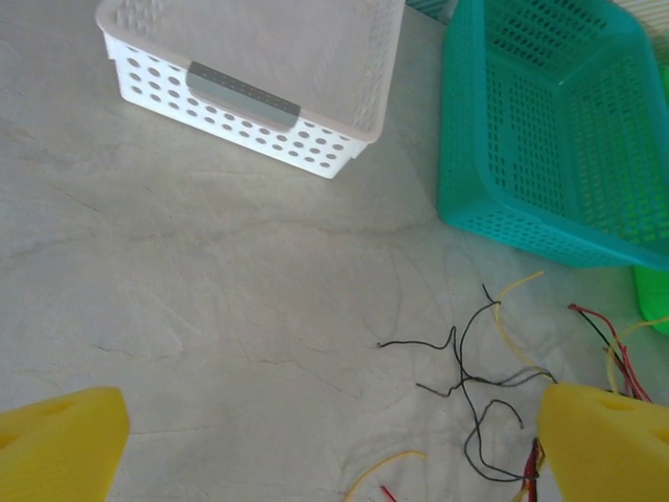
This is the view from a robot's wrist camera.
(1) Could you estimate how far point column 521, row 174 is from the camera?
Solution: About 48.1 centimetres.
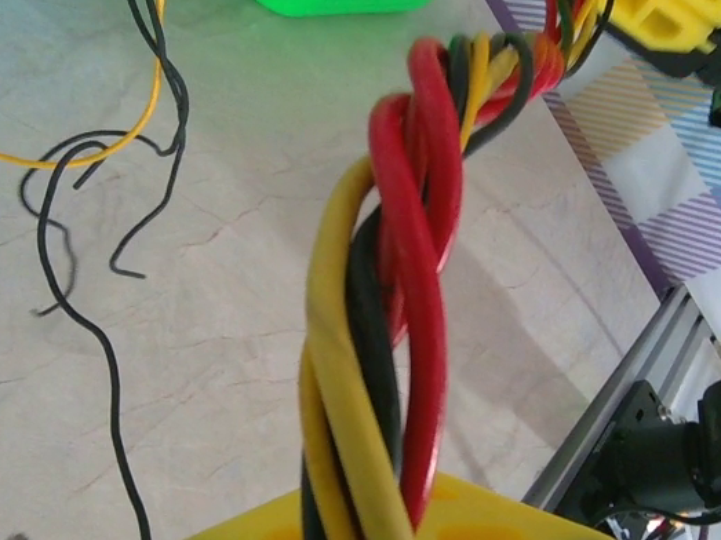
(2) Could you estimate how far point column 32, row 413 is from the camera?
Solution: About 21.3 centimetres.
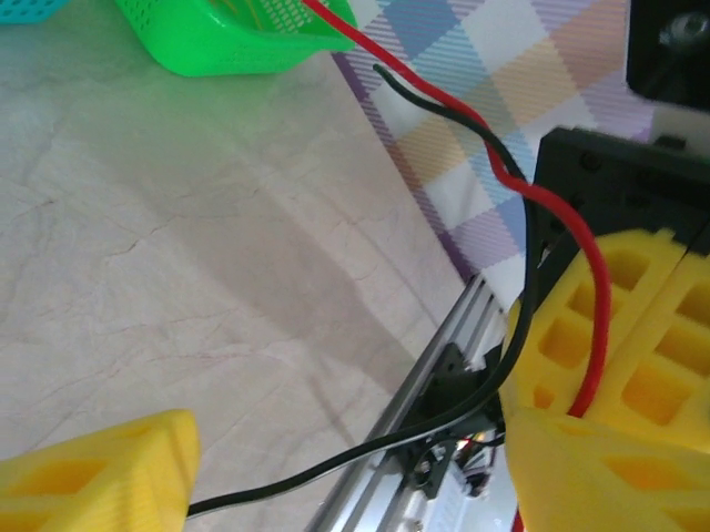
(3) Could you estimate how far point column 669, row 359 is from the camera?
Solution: About 9.2 centimetres.
